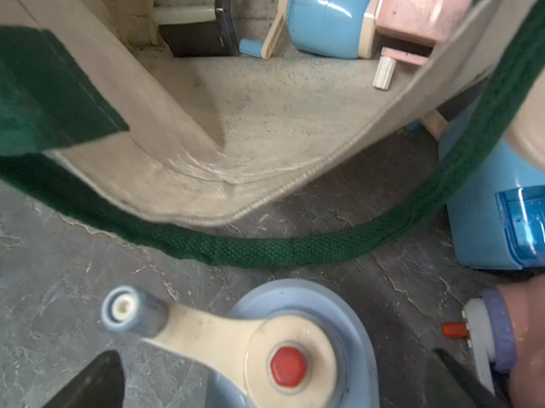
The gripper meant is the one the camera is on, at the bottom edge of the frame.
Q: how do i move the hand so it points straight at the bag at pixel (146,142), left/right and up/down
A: left: 49 millimetres / up: 43 millimetres
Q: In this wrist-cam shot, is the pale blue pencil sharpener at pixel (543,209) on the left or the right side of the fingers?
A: right
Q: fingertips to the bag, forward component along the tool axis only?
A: roughly 58 millimetres
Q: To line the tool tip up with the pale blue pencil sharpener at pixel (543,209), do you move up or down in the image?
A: up
